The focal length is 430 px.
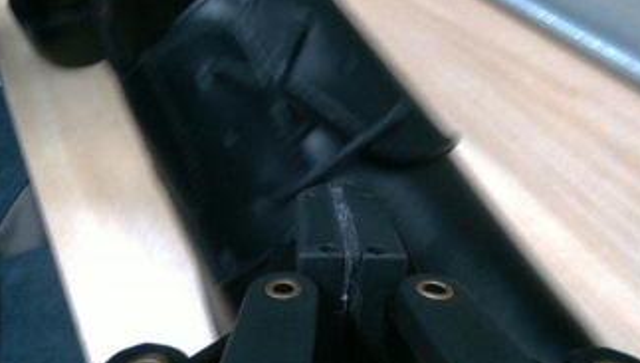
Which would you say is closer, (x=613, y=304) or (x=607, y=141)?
(x=613, y=304)

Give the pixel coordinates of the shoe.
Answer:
(248, 92)

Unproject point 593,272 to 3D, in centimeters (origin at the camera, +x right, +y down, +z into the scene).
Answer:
(10.6, 3.6, 17.3)

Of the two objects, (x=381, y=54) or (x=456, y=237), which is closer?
(x=456, y=237)

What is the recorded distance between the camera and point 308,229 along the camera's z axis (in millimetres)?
86

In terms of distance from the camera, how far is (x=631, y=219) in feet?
0.60

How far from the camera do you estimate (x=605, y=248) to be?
0.584 ft

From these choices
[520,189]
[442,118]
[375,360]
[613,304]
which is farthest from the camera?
[442,118]

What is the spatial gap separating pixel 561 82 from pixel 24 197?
0.31m

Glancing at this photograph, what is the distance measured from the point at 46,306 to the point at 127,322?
0.244 feet

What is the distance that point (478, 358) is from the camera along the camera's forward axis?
0.184 ft

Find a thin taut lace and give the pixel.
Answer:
(367, 137)

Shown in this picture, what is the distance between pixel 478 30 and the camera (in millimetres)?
258

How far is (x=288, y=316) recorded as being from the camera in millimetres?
64

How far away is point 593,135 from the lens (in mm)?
210

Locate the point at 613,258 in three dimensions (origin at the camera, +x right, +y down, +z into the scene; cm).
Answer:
(11.5, 3.1, 17.5)

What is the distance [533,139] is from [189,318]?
0.581ft

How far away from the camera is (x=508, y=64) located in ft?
0.79

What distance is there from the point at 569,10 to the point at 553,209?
133 millimetres
